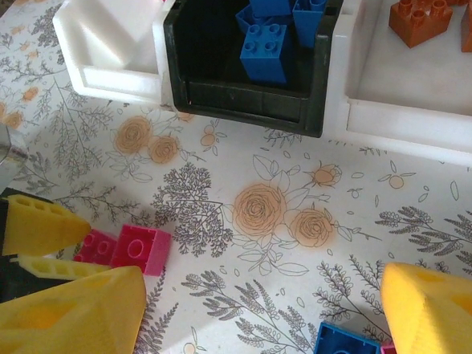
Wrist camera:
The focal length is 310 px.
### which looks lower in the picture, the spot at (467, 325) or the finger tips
The spot at (467, 325).

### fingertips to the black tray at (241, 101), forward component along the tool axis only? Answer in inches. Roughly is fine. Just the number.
6

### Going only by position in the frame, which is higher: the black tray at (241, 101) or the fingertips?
The black tray at (241, 101).

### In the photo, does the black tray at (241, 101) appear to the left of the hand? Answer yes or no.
Yes.

